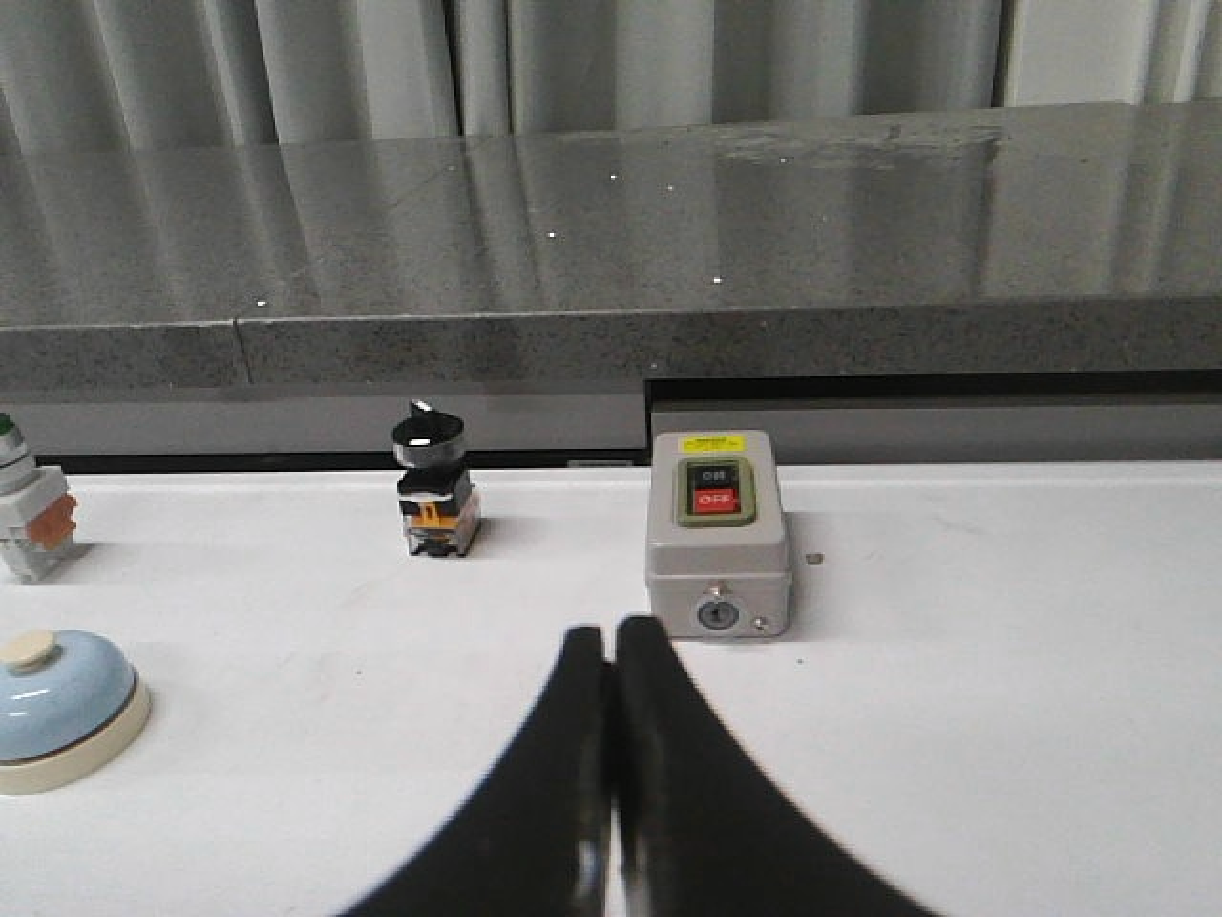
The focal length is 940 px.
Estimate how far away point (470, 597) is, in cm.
43.8
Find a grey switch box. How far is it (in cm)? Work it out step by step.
Pixel: (718, 577)
Edge pixels: (648, 533), (785, 533)
Apparent size = 785 − 648 = 137 px
True size ≈ 5.5 cm
Depth = focal length × true size / apparent size = 940 × 5.5 / 137 = 37.7 cm
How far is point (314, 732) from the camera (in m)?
0.367
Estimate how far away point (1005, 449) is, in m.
0.517
